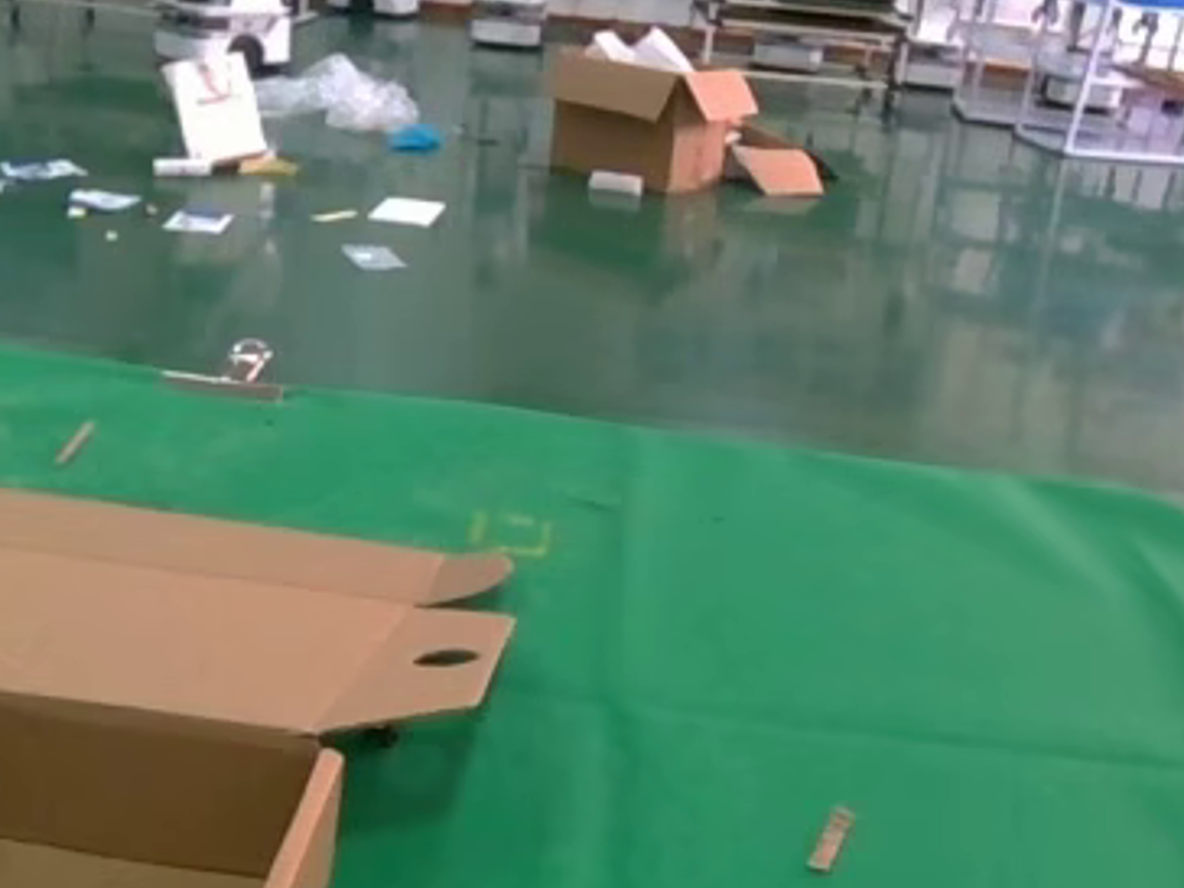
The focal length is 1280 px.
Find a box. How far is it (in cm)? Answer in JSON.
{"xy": [652, 125], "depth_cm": 398.9}
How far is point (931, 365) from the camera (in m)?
3.09
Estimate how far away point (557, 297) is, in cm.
325.3
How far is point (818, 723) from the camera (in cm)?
50.8
